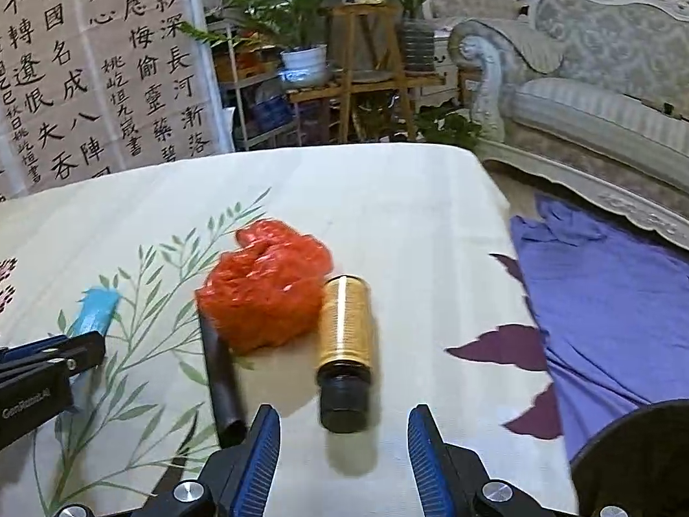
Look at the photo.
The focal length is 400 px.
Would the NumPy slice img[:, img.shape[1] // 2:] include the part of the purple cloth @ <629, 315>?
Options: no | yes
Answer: yes
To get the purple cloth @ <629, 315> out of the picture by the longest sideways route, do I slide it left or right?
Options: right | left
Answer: left
